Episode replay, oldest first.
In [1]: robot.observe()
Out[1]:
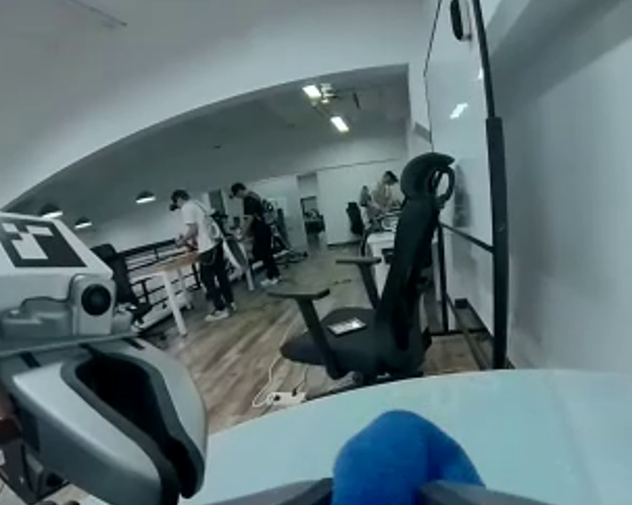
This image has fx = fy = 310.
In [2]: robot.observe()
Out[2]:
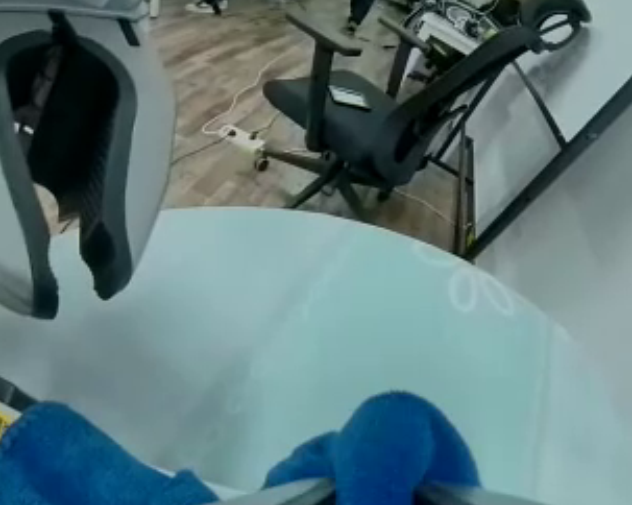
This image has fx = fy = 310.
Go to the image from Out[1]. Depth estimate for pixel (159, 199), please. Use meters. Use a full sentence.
Seen from the camera, pixel (159, 199) lies at a depth of 4.74m.
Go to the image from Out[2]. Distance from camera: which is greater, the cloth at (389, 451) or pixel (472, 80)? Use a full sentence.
Between pixel (472, 80) and the cloth at (389, 451), the one that lies farther from the camera is pixel (472, 80).
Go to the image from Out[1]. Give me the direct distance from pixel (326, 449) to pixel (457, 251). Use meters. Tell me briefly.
The distance separating pixel (326, 449) and pixel (457, 251) is roughly 2.53m.
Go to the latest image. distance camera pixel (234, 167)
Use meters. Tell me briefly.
In camera coordinates, pixel (234, 167) has a depth of 1.51m.
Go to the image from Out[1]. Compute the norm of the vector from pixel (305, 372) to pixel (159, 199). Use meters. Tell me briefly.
The estimated distance from pixel (159, 199) to pixel (305, 372) is 3.89m.
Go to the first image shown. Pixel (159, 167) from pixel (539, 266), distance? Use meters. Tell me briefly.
Pixel (539, 266) lies at a distance from pixel (159, 167) of about 5.03m.
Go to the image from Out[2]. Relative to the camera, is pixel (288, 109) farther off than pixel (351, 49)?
yes
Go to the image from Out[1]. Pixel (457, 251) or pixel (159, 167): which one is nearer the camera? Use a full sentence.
In the depth comparison of pixel (457, 251) and pixel (159, 167), the closer one is pixel (457, 251).
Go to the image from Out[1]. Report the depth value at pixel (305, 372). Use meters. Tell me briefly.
The distance from the camera to pixel (305, 372) is 2.01m.
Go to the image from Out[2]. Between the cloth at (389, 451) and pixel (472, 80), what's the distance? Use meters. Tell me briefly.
distance from the cloth at (389, 451) to pixel (472, 80) is roughly 0.99m
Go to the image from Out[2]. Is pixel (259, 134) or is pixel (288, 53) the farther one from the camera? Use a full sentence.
Given pixel (259, 134) and pixel (288, 53), the farther one from the lens is pixel (288, 53).
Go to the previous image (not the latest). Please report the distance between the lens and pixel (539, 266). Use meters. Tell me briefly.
The camera is separated from pixel (539, 266) by 1.06m.
